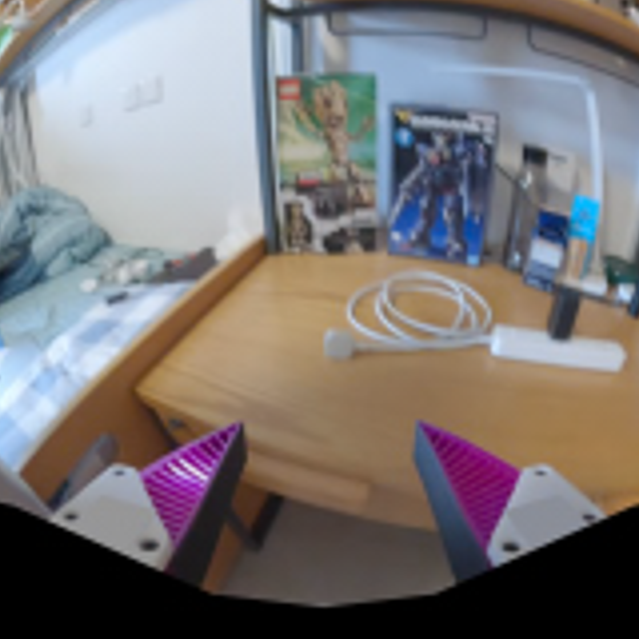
Prompt: What's the z-distance of the white power strip located at <561, 349> from the camera?
Response: 39.0 centimeters

Prompt: Which sits in front relative to the camera, the crumpled grey cloth located at <29, 249> or the spot at <217, 381>?
Response: the spot at <217, 381>

Prompt: Can you tell how far the spot at <221, 9> is from the camera?
Response: 60.5 centimeters

Prompt: Depth of the spot at <81, 285> from the viewer?
Response: 93.5 centimeters

Prompt: camera distance: the spot at <253, 557> less than the spot at <53, 269>? Write 1 for yes and 0 for no.
Response: 1

Prompt: Calculate the distance from the white power strip located at <561, 349> to the crumpled grey cloth located at <29, 249>.
Response: 160.6 centimeters

